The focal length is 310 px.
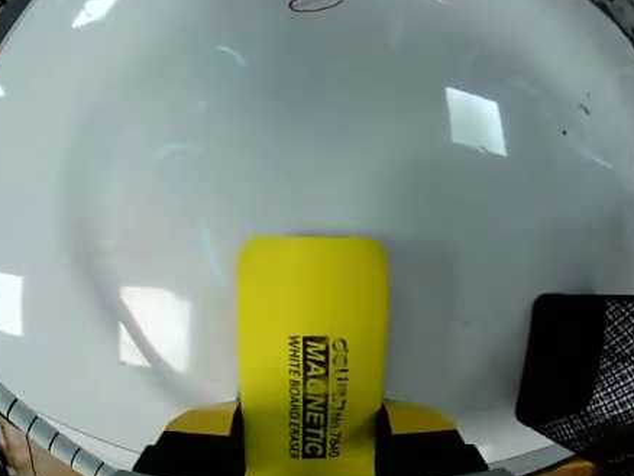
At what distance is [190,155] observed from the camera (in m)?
0.126

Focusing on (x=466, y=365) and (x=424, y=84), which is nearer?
(x=466, y=365)

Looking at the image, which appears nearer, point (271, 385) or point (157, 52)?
point (271, 385)

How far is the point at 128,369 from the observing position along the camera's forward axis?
0.109 metres

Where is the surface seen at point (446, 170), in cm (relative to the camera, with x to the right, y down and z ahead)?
(6.1, -3.3, 13.3)

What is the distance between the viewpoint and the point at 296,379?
0.273 ft

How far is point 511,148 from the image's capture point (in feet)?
0.455

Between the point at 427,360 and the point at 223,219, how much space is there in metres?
0.106

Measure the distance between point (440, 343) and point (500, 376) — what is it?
0.042m

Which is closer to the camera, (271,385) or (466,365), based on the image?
(271,385)

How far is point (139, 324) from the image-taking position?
0.370 feet

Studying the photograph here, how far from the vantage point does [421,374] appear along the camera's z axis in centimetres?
11.7

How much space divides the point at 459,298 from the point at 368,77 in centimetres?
11.5

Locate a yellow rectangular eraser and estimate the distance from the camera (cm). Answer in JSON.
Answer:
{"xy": [314, 350], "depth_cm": 8.5}

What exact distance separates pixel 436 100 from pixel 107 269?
18.0 cm

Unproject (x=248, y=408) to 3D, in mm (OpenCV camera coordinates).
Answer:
(-22, 53, 83)

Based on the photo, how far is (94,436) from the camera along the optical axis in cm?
10.1

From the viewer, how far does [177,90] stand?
0.430 feet
